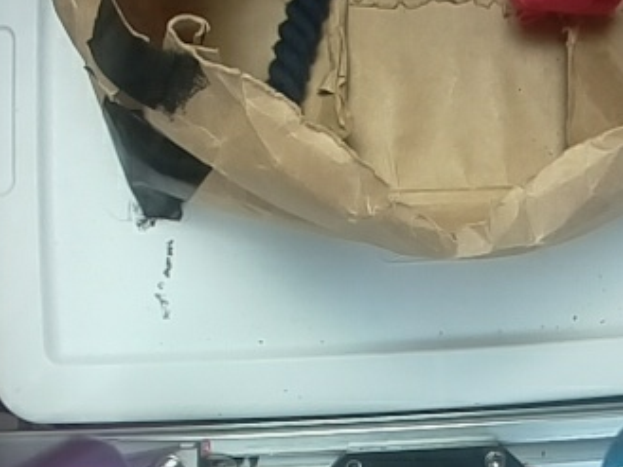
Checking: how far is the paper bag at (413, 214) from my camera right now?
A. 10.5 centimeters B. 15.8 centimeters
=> B.
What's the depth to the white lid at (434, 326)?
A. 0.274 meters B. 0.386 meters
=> A.
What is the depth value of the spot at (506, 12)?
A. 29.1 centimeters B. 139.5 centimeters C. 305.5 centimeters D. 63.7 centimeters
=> A.
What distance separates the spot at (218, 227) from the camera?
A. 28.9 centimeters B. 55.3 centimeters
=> A.
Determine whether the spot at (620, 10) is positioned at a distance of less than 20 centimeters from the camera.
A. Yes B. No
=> B.
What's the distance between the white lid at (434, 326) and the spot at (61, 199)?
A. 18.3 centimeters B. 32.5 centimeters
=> A.
